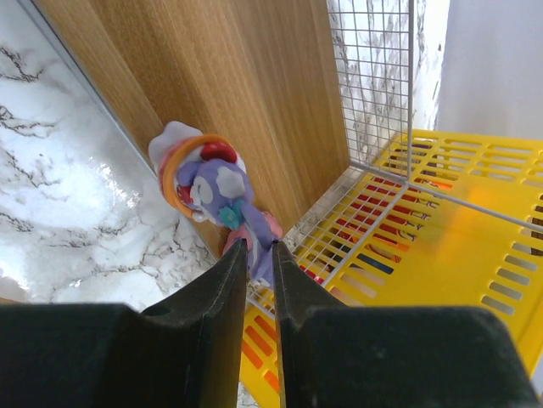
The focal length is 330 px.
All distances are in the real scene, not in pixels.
The segment joining point (187, 98) and point (141, 289) has a length of 14.9 centimetres.
A straight line from point (226, 359) to point (234, 257) would be 3.8 centimetres long.
Between point (16, 232) and point (141, 289), the object deeper in the scene is point (141, 289).
